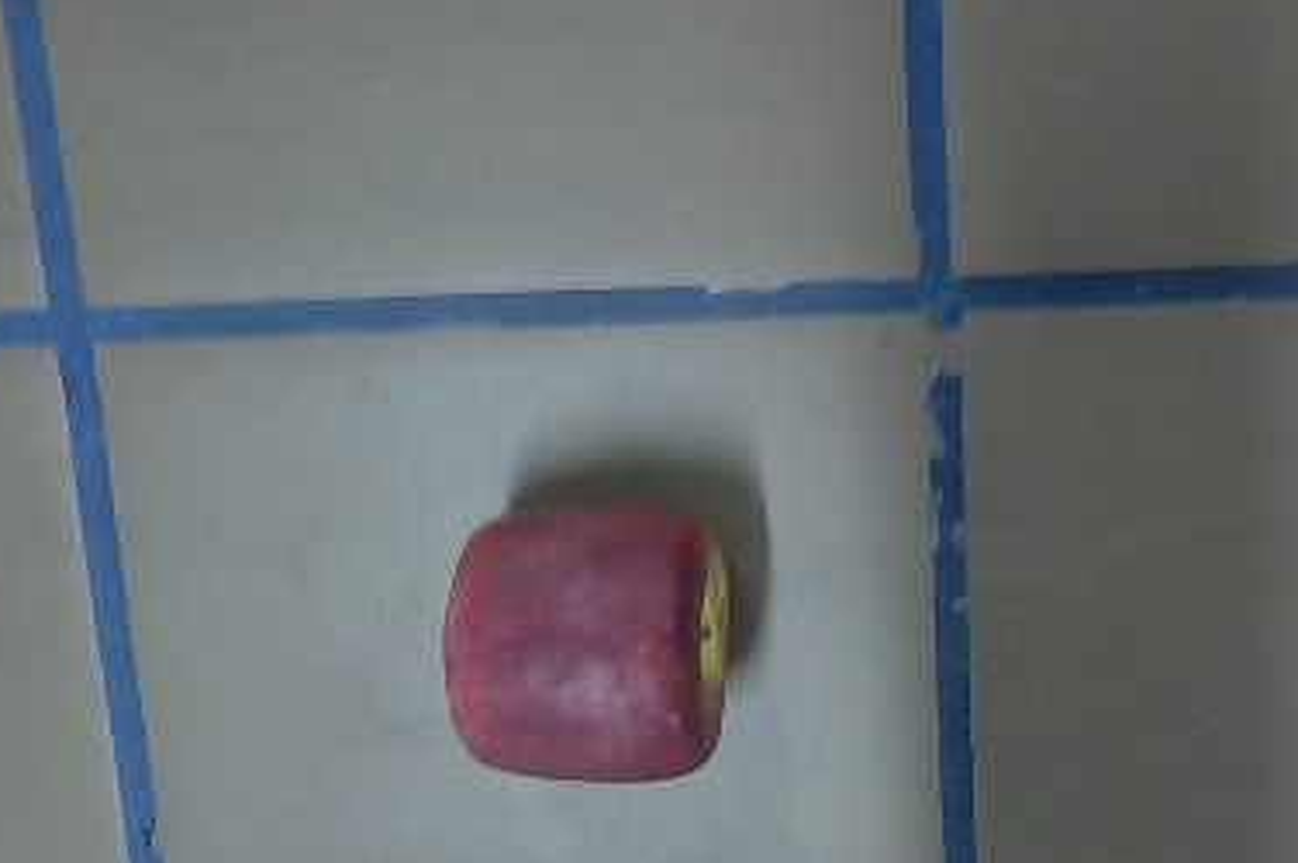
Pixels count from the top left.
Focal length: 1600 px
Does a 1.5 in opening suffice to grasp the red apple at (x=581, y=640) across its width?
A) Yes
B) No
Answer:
B
